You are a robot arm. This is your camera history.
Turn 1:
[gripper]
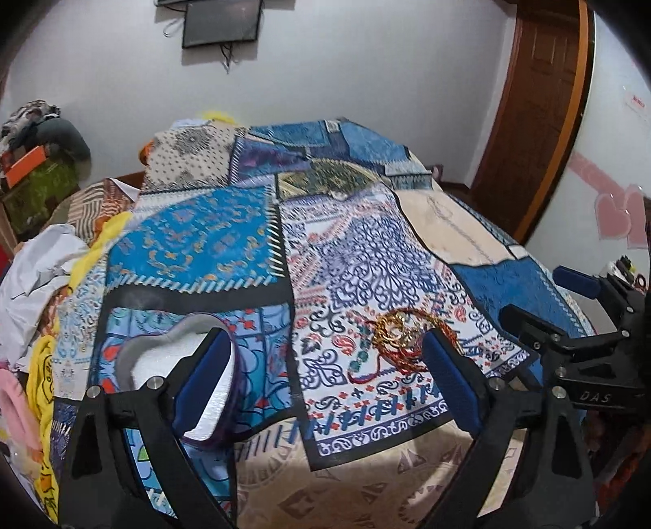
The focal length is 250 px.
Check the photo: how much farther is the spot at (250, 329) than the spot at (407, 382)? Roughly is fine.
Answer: roughly 6 cm
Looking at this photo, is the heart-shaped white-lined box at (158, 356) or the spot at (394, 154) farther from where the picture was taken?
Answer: the spot at (394, 154)
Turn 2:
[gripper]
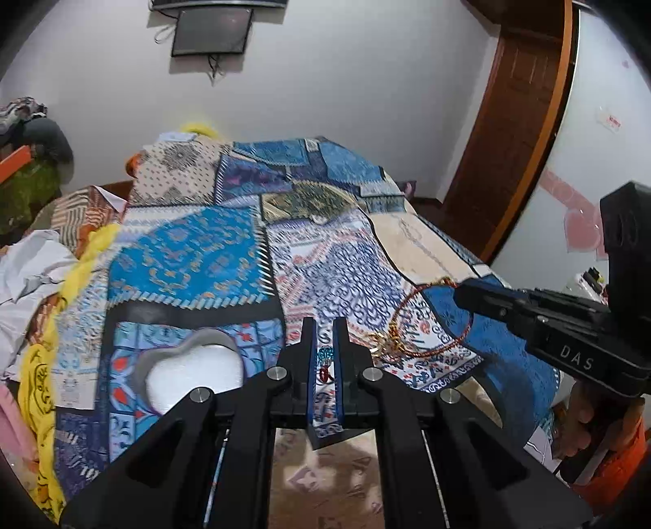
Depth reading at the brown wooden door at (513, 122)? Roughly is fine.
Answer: roughly 125 cm
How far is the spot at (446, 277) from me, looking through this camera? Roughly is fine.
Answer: roughly 35 cm
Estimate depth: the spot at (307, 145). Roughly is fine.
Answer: roughly 83 cm
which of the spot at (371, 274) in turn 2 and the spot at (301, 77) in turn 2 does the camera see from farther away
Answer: the spot at (301, 77) in turn 2
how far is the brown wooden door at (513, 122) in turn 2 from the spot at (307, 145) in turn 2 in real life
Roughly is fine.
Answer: roughly 165 cm
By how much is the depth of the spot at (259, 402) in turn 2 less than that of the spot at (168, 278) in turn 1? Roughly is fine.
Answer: 16 cm
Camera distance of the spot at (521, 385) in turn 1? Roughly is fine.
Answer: roughly 12 cm
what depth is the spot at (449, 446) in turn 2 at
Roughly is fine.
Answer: roughly 5 cm
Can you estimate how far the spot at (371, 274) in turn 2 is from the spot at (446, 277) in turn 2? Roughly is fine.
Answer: roughly 14 cm
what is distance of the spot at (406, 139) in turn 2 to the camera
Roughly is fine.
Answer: roughly 169 cm
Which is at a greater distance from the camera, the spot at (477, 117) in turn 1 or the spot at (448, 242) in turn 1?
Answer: the spot at (477, 117) in turn 1
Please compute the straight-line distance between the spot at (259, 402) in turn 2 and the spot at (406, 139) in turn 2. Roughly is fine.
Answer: roughly 201 cm
